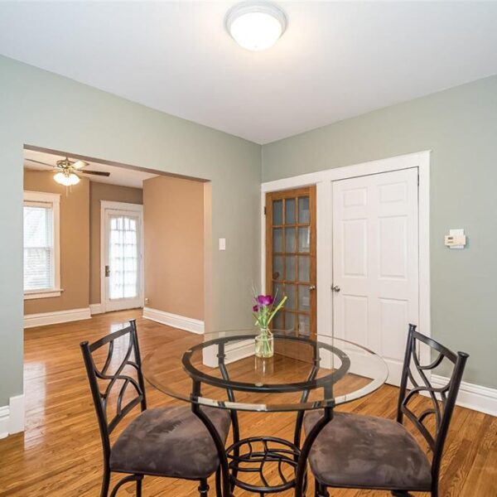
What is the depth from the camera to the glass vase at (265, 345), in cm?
182.4
